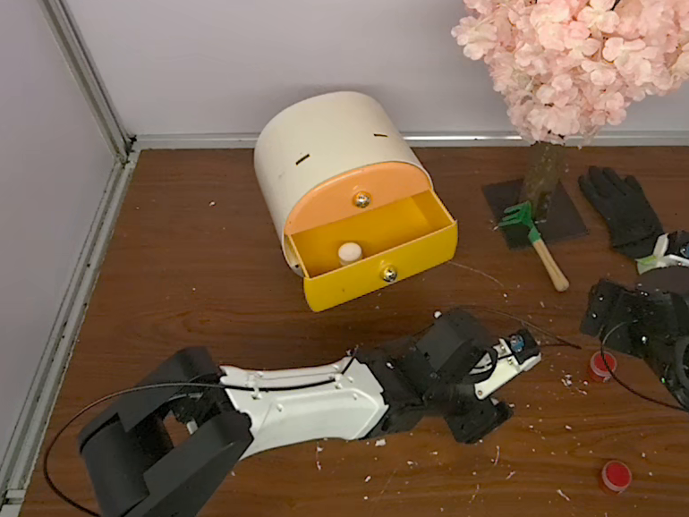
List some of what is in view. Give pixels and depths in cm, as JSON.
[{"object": "black tree base plate", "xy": [559, 219], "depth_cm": 110.5}, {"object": "red paint can", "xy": [616, 474], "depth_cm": 81.4}]
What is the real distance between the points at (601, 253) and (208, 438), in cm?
79.3
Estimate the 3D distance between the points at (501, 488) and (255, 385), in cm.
46.4
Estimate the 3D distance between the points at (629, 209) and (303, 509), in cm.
70.5
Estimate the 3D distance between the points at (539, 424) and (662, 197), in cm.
48.5
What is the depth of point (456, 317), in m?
0.700
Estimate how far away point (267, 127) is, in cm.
94.9
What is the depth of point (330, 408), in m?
0.561
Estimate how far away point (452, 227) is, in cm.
88.6
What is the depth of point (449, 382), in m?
0.691
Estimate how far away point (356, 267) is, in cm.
84.6
